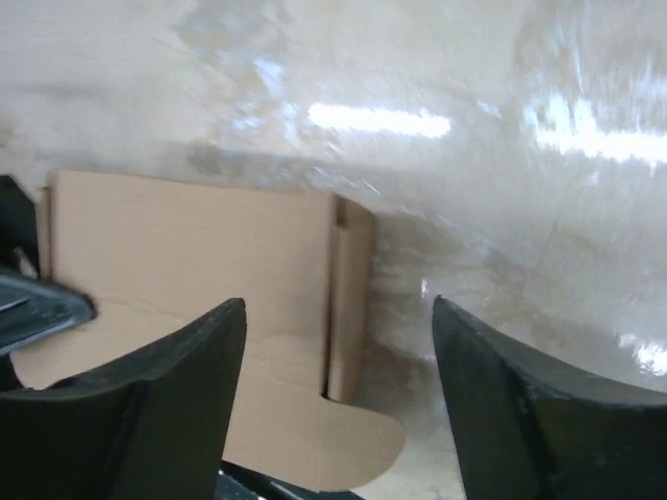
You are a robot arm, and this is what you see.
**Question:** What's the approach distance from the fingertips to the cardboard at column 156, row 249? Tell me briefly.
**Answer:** That'd be 5.5 centimeters.

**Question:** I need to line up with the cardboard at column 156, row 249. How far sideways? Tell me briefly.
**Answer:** Best guess: 9.4 centimeters to the left.

